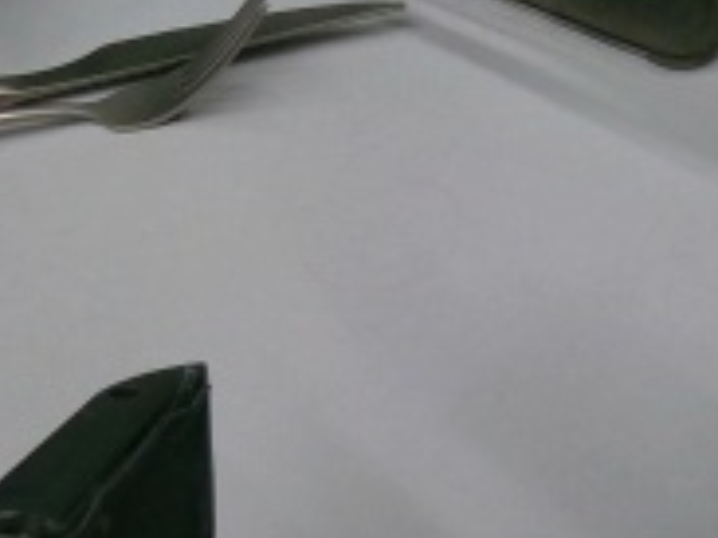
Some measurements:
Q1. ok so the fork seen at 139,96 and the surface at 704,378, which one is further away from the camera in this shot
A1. The fork seen at 139,96

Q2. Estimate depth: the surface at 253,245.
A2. 20.7 centimeters

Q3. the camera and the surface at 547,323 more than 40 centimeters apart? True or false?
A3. False

